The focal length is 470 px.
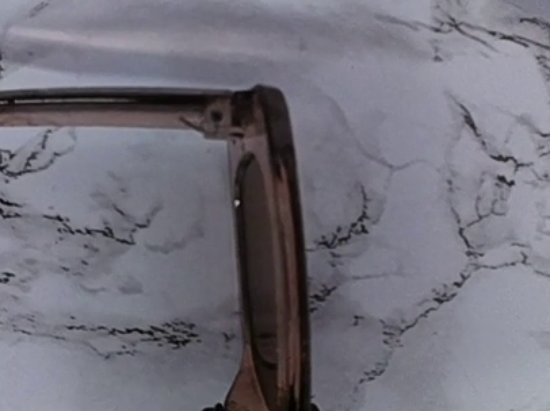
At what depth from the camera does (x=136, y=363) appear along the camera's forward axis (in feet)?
0.344

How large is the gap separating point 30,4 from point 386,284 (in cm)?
12.1

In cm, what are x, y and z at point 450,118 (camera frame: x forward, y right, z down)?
(12.6, 5.0, -2.5)

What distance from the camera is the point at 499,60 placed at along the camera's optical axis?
0.132m

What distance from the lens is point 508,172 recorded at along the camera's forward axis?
0.423 ft

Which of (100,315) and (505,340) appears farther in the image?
(505,340)

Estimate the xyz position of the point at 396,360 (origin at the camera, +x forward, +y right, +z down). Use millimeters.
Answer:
(117, 32, 41)

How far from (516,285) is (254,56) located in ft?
0.331

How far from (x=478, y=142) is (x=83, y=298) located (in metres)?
0.115

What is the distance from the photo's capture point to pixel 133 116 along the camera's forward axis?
10.9 cm

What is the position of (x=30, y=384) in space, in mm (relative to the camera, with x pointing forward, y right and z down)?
(99, -60, 45)

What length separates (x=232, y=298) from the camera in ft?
0.363

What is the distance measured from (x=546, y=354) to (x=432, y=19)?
111mm

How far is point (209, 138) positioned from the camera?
0.112 metres

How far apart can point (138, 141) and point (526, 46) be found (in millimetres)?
126

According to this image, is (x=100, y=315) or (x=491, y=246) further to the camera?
(x=491, y=246)

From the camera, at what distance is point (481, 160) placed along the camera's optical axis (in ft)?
0.417

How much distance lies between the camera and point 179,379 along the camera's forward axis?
0.107 metres

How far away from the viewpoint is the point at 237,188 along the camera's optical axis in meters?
0.112

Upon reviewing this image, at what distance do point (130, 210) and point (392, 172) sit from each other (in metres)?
0.067
